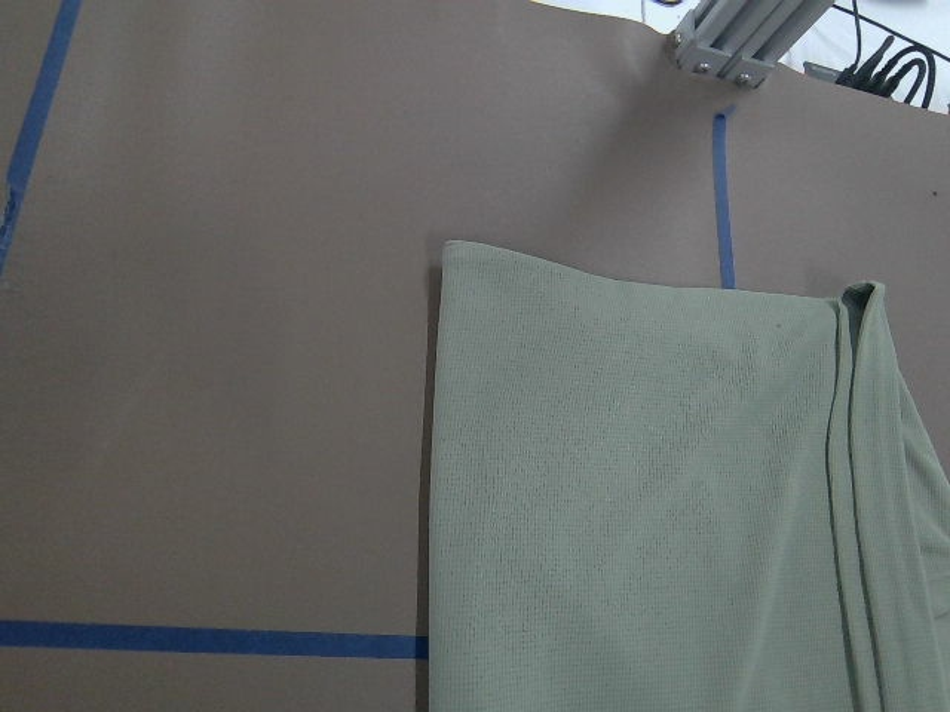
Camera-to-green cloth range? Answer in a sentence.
It's 14.6 inches away.
